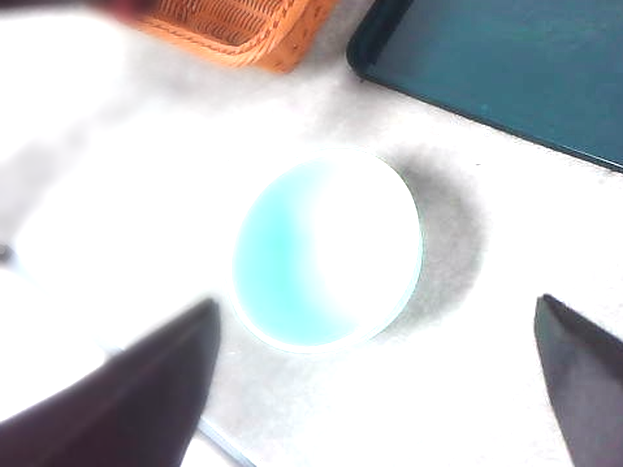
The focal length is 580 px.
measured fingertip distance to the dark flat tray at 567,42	31.9 centimetres
